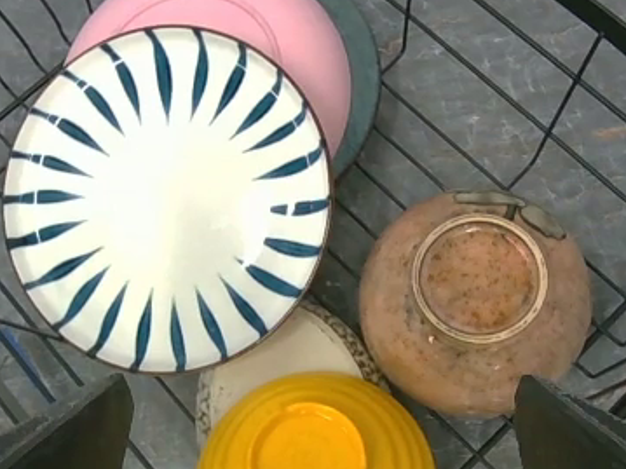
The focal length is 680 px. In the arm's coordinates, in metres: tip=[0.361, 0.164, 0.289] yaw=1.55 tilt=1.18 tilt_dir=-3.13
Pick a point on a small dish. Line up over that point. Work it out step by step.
Small dish: at (168, 182)
Spot straight below the gripper: (358, 455)
Offset right in the image ≈ -0.109 m
Offset up in the image ≈ 0.162 m
Image right, in the arm's axes = (cos(yaw), sin(yaw)) = (cos(1.55), sin(1.55)) = (0.021, 1.000)
Image up, in the arm's axes = (-sin(yaw), cos(yaw)) = (-1.000, 0.021)
Move = offset right × image right + offset up × image up = -0.109 × (0.021, 1.000) + 0.162 × (-1.000, 0.021) = (-0.164, -0.106) m
New position = tip + move = (0.361, 0.164) + (-0.164, -0.106) = (0.197, 0.058) m
Distance to move = √((-0.164)² + (-0.106)²) = 0.195 m
Lined up before moving (within 0.02 m)? 0.195 ≥ 0.02, so no
